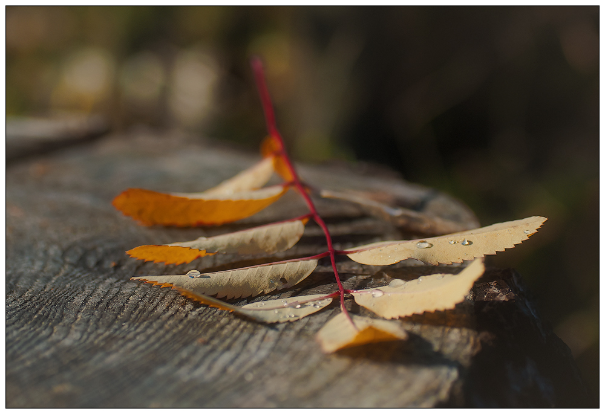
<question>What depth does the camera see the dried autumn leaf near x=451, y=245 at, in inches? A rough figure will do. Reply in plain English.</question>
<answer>Looks like 5 in.</answer>
